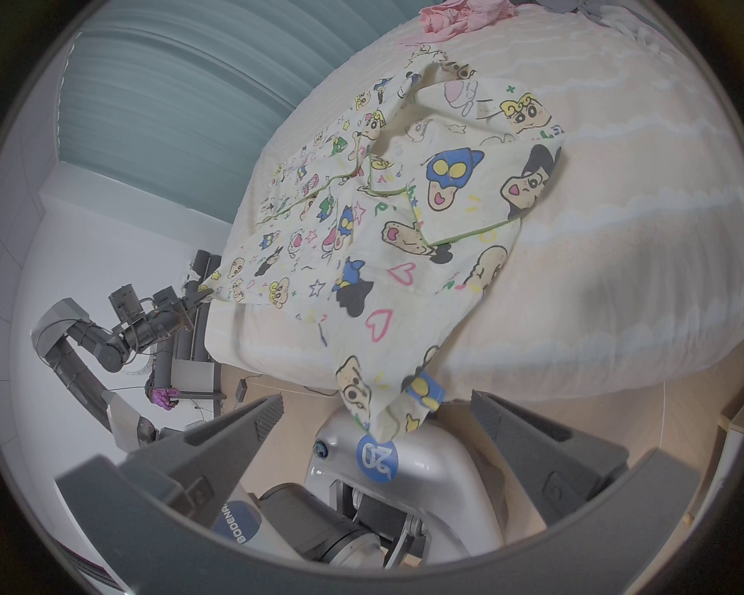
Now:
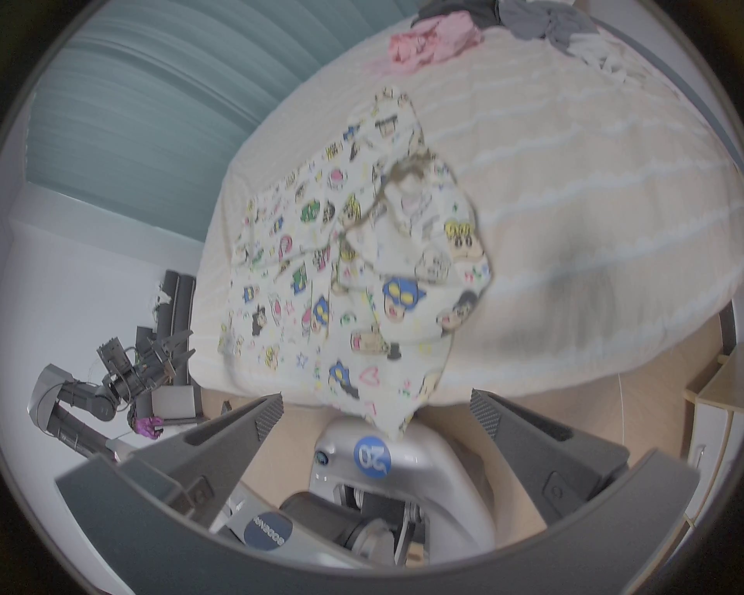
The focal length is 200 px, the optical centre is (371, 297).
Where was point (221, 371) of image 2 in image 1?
[227, 339]
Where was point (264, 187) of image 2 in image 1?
[291, 152]
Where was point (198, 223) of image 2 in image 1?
[230, 207]
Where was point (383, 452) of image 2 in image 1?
[389, 454]
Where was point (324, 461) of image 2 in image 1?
[323, 454]
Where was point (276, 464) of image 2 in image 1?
[281, 446]
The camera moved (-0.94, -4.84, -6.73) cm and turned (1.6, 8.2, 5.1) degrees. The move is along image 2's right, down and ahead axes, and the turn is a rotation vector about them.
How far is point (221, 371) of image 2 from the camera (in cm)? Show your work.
Same point in image 1: (227, 339)
Lens distortion: too large to triangulate
Estimated depth ≈ 46.4 cm
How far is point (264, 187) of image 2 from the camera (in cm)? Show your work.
Same point in image 1: (291, 152)
Lens distortion: too large to triangulate
Estimated depth ≈ 52.0 cm
